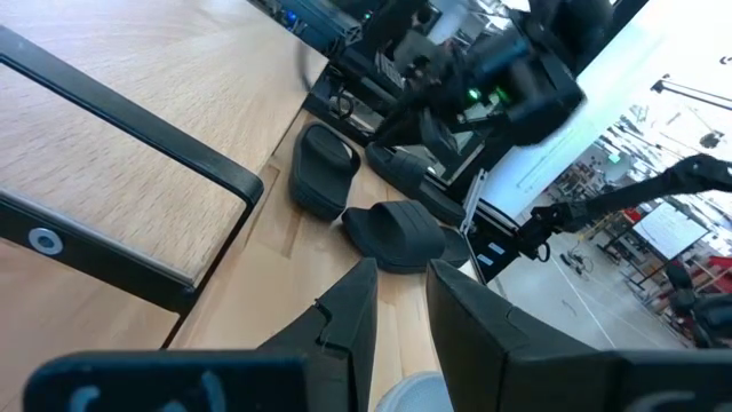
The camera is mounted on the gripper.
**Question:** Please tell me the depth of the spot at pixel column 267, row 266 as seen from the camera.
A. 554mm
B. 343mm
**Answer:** B

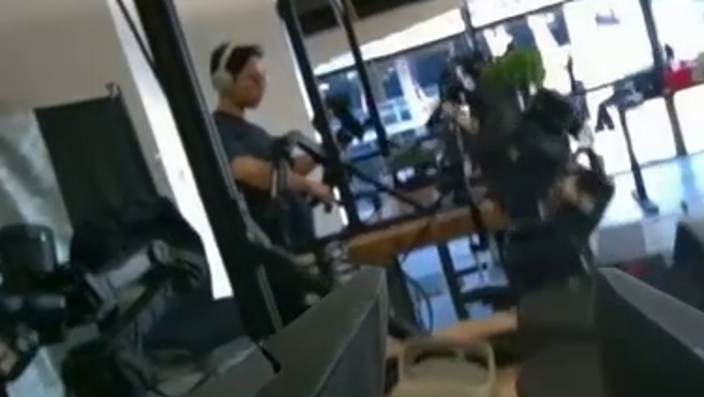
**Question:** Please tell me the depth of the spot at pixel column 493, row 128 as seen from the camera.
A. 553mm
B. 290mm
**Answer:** A

